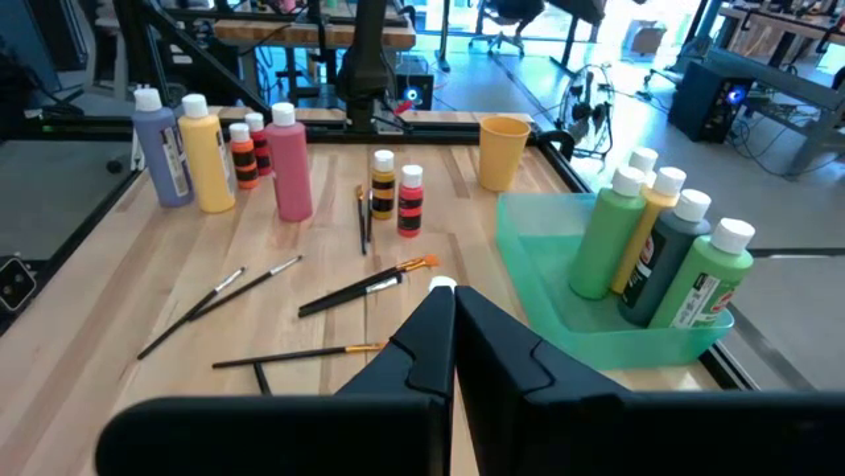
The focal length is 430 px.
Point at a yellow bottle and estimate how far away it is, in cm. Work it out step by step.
Location: (662, 196)
Opposite edges: (619, 262), (677, 167)
Size in the image = √((677 - 619)² + (262 - 167)²) = 111 px
Real size ≈ 12.3 cm
Distance from the camera = focal length · real size / size in the image = 430 · 12.3 / 111 = 47.6 cm
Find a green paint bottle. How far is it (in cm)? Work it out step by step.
Location: (717, 263)
Opposite edges: (683, 327), (740, 221)
Size in the image = √((740 - 683)² + (327 - 221)²) = 120 px
Real size ≈ 11.3 cm
Distance from the camera = focal length · real size / size in the image = 430 · 11.3 / 120 = 40.5 cm
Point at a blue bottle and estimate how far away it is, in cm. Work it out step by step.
Location: (153, 119)
Opposite edges: (144, 88), (179, 205)
Size in the image = √((179 - 144)² + (205 - 88)²) = 122 px
Real size ≈ 16.2 cm
Distance from the camera = focal length · real size / size in the image = 430 · 16.2 / 122 = 57.1 cm
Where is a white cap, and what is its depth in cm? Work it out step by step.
Location: (732, 237)
Opposite edges: (723, 250), (741, 221)
Size in the image = √((741 - 723)² + (250 - 221)²) = 34 px
Real size ≈ 3.1 cm
Distance from the camera = focal length · real size / size in the image = 430 · 3.1 / 34 = 39.2 cm
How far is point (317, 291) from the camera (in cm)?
50.6
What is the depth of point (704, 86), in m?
3.025
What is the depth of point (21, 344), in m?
0.417
